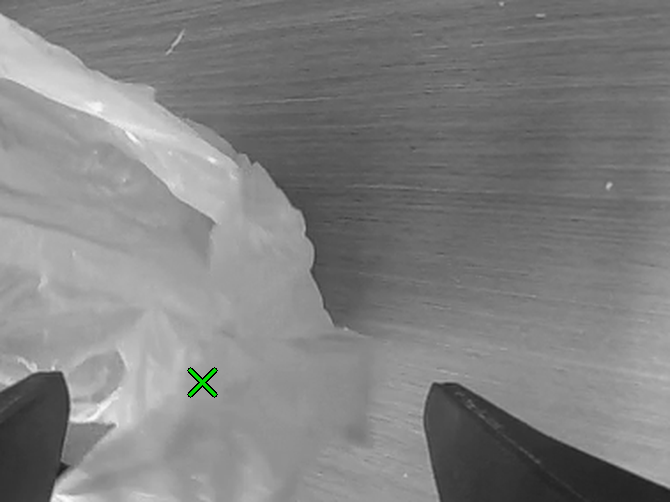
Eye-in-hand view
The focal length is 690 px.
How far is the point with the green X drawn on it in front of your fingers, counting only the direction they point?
~0.050 m.
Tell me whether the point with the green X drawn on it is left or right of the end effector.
Left.
